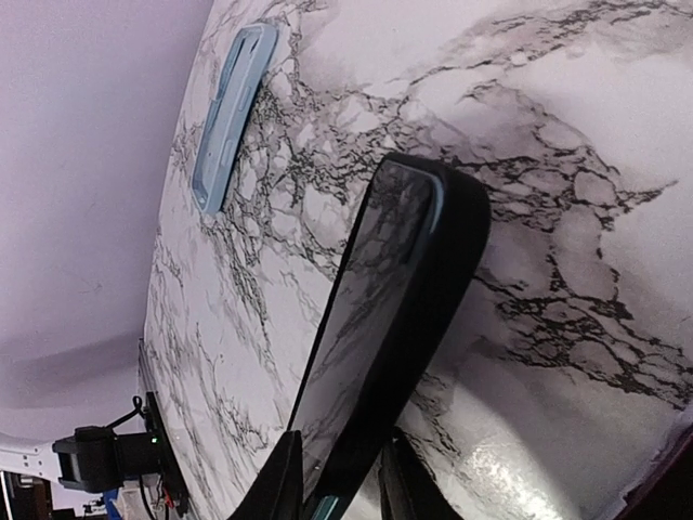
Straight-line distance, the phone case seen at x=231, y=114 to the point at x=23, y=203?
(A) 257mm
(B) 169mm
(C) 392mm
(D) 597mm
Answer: C
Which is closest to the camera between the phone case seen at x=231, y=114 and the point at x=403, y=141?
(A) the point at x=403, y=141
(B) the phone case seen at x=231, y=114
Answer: A
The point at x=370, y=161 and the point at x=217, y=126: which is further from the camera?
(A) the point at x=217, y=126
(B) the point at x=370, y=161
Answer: A
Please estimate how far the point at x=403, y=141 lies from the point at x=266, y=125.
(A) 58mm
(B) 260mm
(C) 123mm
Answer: C
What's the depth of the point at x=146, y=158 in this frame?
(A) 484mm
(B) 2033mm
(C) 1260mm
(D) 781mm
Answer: A
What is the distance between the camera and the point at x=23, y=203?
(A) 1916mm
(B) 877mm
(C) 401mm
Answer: C
